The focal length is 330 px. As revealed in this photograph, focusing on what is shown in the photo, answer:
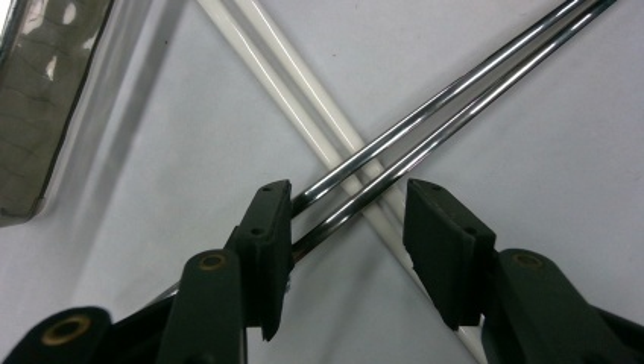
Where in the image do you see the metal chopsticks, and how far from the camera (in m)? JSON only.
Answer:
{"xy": [419, 116], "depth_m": 0.114}

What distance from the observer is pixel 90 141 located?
0.130 m

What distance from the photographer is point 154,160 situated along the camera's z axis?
0.127m

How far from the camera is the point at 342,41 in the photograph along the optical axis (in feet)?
0.381

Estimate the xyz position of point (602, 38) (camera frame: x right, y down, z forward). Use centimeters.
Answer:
(9.1, -4.6, 10.6)

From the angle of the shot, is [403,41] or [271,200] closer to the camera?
[271,200]

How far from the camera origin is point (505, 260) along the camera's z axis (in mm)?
66

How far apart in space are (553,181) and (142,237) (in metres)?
0.152

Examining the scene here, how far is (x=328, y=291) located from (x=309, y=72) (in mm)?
80

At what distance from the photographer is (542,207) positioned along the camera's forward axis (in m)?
0.111

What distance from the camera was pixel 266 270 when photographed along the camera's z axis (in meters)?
0.070

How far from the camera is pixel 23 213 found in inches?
4.79

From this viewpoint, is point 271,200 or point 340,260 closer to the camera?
point 271,200

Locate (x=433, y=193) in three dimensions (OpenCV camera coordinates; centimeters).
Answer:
(3.0, 0.3, 8.6)

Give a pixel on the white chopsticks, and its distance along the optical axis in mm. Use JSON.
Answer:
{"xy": [296, 72], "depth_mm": 118}

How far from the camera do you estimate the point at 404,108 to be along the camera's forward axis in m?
0.115

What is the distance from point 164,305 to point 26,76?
9.2 cm

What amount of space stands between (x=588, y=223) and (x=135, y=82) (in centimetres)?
17.0
